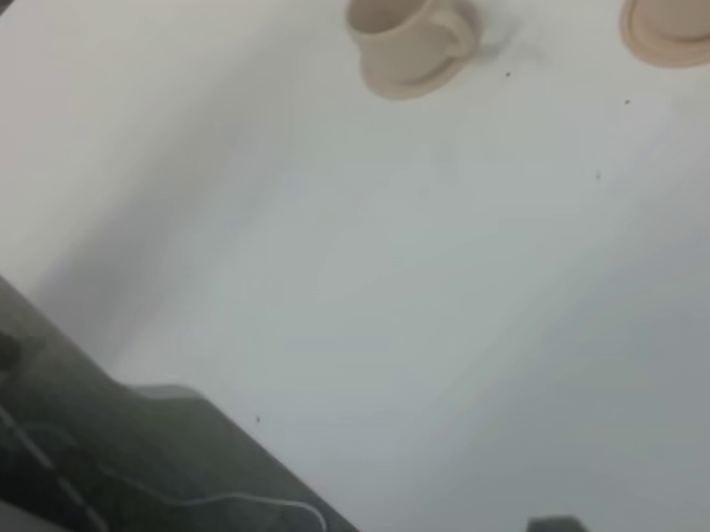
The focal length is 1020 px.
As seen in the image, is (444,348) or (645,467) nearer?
(645,467)

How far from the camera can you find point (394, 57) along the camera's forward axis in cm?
55.0

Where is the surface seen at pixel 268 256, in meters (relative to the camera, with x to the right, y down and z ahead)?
(-0.047, -0.005, 0.555)

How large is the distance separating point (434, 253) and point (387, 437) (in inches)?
3.87

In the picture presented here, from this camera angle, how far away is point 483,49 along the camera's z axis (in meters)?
0.564

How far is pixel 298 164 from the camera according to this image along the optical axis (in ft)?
1.918

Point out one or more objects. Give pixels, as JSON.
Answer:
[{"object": "thin white cable", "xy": [288, 504]}]

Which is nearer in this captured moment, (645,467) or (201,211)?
(645,467)

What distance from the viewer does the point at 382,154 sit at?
0.556 meters

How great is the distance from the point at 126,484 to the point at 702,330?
1.426 meters

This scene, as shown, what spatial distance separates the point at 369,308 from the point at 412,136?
107mm

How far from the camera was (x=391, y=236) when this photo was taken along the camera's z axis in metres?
0.521

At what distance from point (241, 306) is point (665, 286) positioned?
0.224 metres

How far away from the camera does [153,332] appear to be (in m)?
0.567

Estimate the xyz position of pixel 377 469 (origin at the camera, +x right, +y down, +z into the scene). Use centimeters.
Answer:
(1.0, 9.0, 44.9)

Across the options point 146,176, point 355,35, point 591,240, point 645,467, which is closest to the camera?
point 645,467

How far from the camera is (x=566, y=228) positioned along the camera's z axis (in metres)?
0.471

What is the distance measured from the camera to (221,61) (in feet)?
2.212
